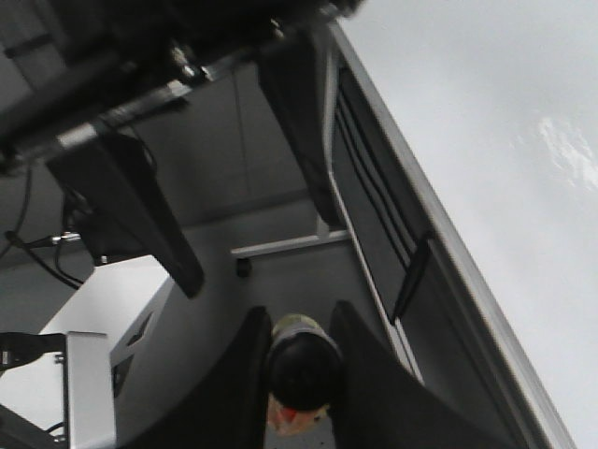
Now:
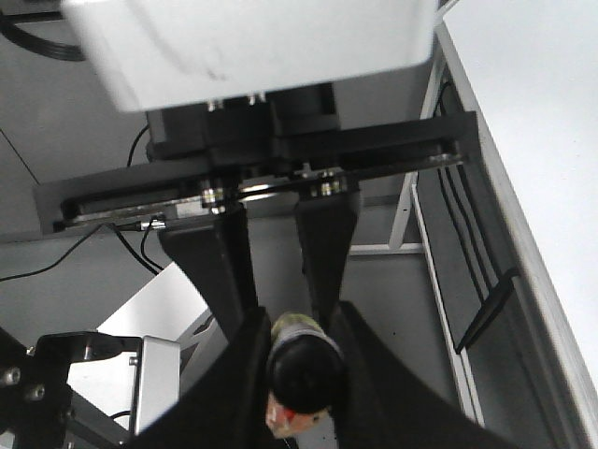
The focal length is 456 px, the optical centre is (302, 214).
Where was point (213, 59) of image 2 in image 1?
out of view
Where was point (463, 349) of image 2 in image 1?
[397, 319]
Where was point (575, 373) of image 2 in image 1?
[489, 312]
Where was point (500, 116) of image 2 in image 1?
[394, 90]
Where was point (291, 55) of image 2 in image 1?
out of view
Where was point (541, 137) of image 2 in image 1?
[432, 105]
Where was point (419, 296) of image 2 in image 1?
[352, 280]
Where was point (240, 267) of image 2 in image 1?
moved
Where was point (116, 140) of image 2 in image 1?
hidden
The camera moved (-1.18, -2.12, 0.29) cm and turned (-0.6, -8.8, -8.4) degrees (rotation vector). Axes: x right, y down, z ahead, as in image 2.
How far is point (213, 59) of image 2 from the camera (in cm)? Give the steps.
Same point in image 1: out of view, so can't triangulate
Depth by eye ≈ 7.6 cm
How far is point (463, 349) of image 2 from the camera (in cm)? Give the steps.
Same point in image 1: (397, 319)
Lens distortion: small
With the camera's turn undone = (397, 319) rotated by (0.6, 8.8, 8.4) degrees = (455, 337)
Shift in y = 337 - 349 = -12 px
Pixels from centre = 337 - 214 = 123 px
Depth = (focal length * move down - pixels from centre * move ahead) / shift = (456 * (-2.12) - 123 * 0.29) / (-12) = (-966.72 - 35.67) / (-12) = -1002.39 / (-12) = 83.5 cm
